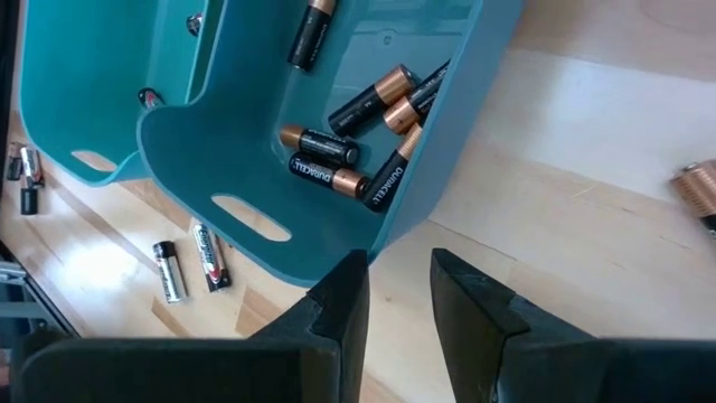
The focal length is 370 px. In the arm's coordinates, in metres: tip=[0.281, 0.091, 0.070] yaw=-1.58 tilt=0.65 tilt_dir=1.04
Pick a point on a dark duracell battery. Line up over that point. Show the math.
Dark duracell battery: pixel (392, 88)
Going straight down, the gripper lands at: (472, 237)
Gap right in the picture ≈ -0.037 m
Gap up in the picture ≈ 0.071 m
Picture right, in the arm's axes = (cos(yaw), sin(yaw)) = (cos(-1.58), sin(-1.58)) = (-0.009, -1.000)
Picture up, in the arm's axes = (-sin(yaw), cos(yaw)) = (1.000, -0.009)
Move = gap right · picture right + gap up · picture up = -0.037 · (-0.009, -1.000) + 0.071 · (1.000, -0.009) = (0.071, 0.036) m
New position = tip + move = (0.281, 0.091) + (0.071, 0.036) = (0.352, 0.127) m
Distance to move = √(0.071² + 0.036²) = 0.080 m
Lined up to begin with (within 0.02 m)? 0.080 ≥ 0.02, so no
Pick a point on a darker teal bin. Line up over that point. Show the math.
Darker teal bin: pixel (215, 155)
Going straight down, the gripper lands at: (472, 237)
Gap right in the picture ≈ -0.117 m
Gap up in the picture ≈ 0.040 m
Picture right, in the arm's axes = (cos(yaw), sin(yaw)) = (cos(-1.58), sin(-1.58)) = (-0.009, -1.000)
Picture up, in the arm's axes = (-sin(yaw), cos(yaw)) = (1.000, -0.009)
Move = gap right · picture right + gap up · picture up = -0.117 · (-0.009, -1.000) + 0.040 · (1.000, -0.009) = (0.041, 0.117) m
New position = tip + move = (0.281, 0.091) + (0.041, 0.117) = (0.322, 0.208) m
Distance to move = √(0.041² + 0.117²) = 0.124 m
Lined up to begin with (within 0.02 m)? 0.124 ≥ 0.02, so no
